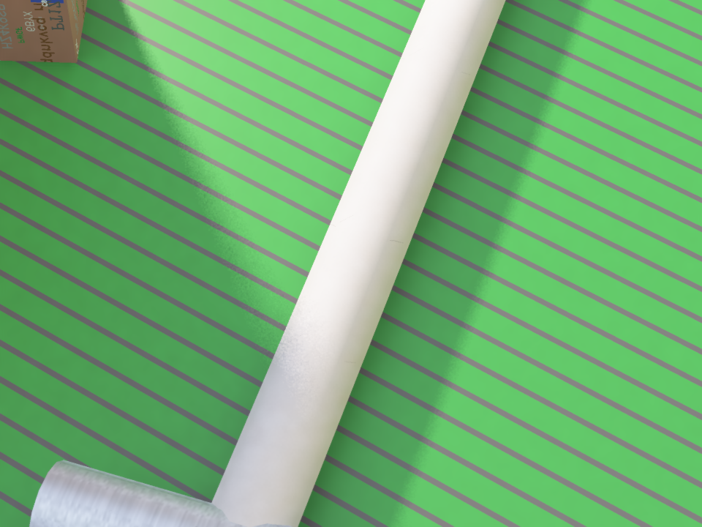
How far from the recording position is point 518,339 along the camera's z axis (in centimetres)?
62.6

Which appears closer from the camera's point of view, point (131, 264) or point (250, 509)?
point (250, 509)

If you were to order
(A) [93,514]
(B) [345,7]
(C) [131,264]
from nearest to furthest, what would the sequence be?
(A) [93,514]
(C) [131,264]
(B) [345,7]

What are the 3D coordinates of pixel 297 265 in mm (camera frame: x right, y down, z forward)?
(-17, 1, 643)

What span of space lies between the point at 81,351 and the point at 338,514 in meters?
0.095

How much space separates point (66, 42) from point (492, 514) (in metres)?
0.216

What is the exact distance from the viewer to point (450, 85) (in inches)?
25.80

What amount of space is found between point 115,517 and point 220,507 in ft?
0.093

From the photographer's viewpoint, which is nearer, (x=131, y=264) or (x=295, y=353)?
(x=295, y=353)

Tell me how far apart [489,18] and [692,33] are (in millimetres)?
73

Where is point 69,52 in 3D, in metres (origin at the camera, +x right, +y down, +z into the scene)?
(-0.092, -0.069, 0.687)

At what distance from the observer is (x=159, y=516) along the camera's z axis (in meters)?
0.560

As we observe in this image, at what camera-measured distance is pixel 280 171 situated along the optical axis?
0.664 meters

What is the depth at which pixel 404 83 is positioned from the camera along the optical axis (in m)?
0.654

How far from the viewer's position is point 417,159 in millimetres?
637

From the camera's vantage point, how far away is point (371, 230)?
2.029 ft

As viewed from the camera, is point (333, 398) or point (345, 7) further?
point (345, 7)

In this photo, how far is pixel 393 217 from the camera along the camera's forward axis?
62.4 cm

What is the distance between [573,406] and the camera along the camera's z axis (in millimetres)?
611

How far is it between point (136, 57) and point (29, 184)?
0.202 ft

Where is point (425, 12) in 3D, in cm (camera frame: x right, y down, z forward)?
(2.4, -8.1, 67.5)

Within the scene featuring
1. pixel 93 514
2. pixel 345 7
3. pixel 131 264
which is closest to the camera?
pixel 93 514

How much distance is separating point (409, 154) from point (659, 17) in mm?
119
